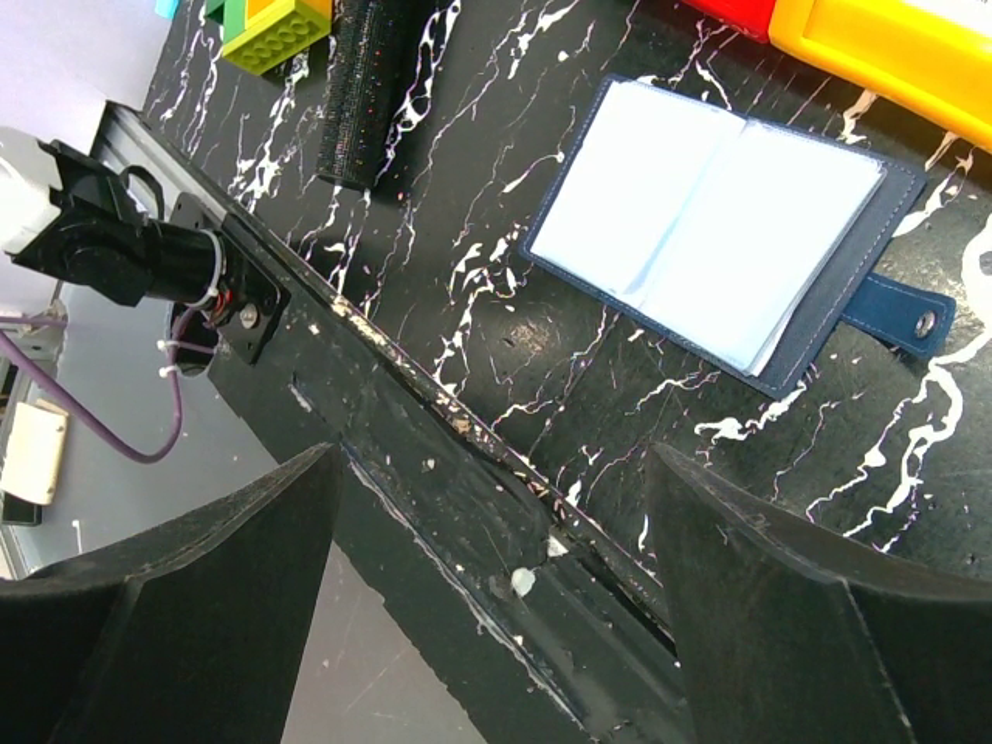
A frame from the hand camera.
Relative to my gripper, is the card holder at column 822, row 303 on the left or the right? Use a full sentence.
For alignment with the card holder at column 822, row 303, the direction of travel is right.
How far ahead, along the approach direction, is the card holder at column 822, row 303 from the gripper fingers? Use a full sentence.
Along the tool axis, the card holder at column 822, row 303 sits beyond the tool tip by 100 millimeters.
